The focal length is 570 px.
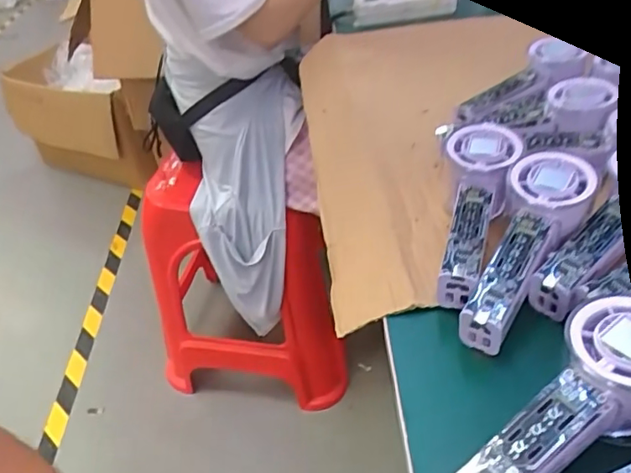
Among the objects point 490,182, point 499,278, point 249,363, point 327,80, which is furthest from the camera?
point 249,363

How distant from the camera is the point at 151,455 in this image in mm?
1219

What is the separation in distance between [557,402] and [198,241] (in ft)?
2.676

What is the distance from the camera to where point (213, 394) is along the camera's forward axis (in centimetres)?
129.3

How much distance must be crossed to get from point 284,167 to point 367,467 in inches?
22.65

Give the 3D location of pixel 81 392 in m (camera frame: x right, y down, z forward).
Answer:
(-0.539, 0.359, 1.313)

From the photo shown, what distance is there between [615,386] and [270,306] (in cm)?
83.6

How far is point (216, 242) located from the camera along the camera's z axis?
3.249 feet

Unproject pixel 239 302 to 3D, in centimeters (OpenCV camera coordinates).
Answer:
(-14.3, 12.4, 107.2)

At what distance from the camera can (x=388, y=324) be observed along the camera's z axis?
386 mm

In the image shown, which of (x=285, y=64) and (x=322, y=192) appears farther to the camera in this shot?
(x=285, y=64)

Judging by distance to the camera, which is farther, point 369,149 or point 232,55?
point 232,55

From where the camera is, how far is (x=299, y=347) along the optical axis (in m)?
1.135

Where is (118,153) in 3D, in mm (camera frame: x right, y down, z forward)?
(-672, -285, 1944)

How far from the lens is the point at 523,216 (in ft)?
1.241

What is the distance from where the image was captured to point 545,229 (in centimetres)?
37.1

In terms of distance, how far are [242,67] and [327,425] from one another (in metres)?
0.716

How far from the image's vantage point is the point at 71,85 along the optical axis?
2.288 meters

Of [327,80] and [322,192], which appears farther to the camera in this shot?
[327,80]

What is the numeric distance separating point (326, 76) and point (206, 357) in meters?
0.751

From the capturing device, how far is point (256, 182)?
3.082 feet

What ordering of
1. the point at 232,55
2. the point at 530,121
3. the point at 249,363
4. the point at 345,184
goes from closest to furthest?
the point at 530,121
the point at 345,184
the point at 232,55
the point at 249,363

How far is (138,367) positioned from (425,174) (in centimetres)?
112.8
